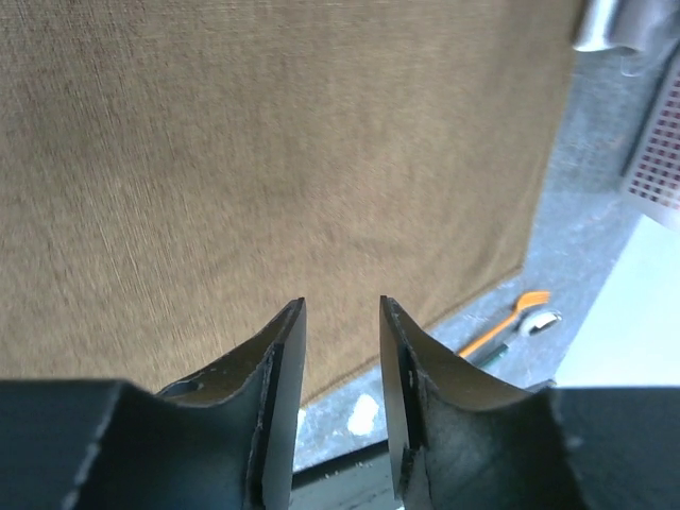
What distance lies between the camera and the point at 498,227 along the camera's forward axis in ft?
1.248

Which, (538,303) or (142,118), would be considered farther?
(538,303)

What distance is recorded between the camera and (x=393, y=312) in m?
0.128

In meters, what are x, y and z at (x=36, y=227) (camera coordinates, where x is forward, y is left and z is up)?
(0.154, 0.115, 0.011)

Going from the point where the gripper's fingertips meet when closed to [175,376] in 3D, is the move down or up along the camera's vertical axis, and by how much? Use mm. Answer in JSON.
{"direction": "down", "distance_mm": 46}

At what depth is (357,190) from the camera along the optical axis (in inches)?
9.82

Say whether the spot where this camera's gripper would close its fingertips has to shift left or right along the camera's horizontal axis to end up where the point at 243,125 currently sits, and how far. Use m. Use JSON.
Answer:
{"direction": "left", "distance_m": 0.044}

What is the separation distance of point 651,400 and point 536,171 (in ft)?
1.279

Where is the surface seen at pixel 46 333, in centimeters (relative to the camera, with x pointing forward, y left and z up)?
(17.1, 12.5, -3.2)

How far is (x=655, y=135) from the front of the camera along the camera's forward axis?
0.482m

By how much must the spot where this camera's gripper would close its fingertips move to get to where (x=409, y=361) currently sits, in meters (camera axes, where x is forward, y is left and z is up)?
(-0.058, -0.016, -0.004)

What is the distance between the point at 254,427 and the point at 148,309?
0.153 meters

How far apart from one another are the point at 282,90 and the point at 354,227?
97 mm

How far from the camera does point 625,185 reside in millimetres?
524

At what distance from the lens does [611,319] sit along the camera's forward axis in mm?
721

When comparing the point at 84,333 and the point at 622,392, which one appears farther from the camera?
the point at 84,333

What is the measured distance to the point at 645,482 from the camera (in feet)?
0.096

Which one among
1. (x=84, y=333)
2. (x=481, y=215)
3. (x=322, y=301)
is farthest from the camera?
(x=481, y=215)

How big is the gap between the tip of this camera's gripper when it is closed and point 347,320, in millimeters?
151

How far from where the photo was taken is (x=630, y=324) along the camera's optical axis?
2.305 ft

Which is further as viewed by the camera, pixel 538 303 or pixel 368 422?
pixel 538 303

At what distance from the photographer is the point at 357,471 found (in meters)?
0.409

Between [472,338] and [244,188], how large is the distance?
13.15 inches

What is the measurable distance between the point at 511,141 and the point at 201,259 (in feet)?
0.852

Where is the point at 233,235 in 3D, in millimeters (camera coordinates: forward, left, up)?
(208, 56, 11)

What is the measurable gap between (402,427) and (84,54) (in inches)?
6.12

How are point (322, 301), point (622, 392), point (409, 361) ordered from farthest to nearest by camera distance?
point (322, 301)
point (409, 361)
point (622, 392)
